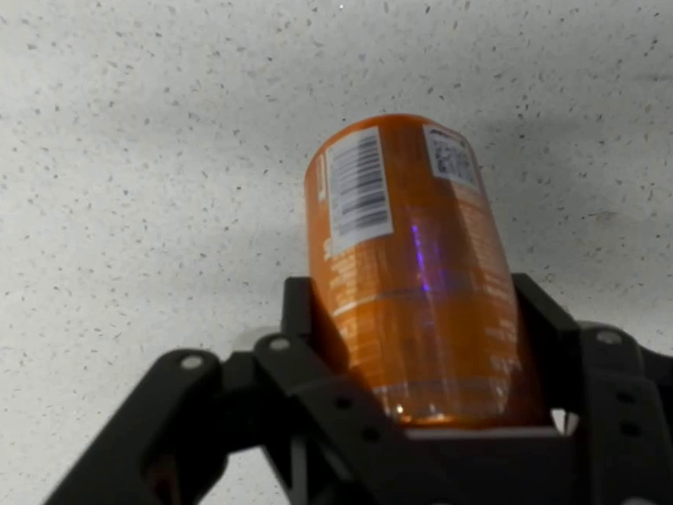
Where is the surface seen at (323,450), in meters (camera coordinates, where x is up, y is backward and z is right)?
(-0.032, -0.090, -0.002)

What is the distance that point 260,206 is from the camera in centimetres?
27.5

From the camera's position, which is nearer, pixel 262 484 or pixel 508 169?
pixel 508 169

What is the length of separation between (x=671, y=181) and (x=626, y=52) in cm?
7.6

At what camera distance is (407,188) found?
0.15m

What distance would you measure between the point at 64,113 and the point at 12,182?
0.04 meters

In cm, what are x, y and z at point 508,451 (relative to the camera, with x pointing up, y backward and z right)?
(-3.3, -9.4, 2.8)

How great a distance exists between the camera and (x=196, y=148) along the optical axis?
0.26 meters

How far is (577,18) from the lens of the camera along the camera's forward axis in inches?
9.75

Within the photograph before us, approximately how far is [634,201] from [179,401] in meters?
0.27

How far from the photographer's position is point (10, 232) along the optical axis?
267 millimetres

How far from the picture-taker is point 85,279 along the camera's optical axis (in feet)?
0.93

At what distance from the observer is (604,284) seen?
0.32 metres

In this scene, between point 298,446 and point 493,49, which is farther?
point 493,49

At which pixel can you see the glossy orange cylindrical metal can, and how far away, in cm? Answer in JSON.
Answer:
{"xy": [414, 267], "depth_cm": 13.5}

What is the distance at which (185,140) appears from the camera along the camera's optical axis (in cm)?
25.4

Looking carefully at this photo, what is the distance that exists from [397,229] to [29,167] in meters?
0.20

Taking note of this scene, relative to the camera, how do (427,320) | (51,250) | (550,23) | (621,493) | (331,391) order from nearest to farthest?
(621,493) < (331,391) < (427,320) < (550,23) < (51,250)
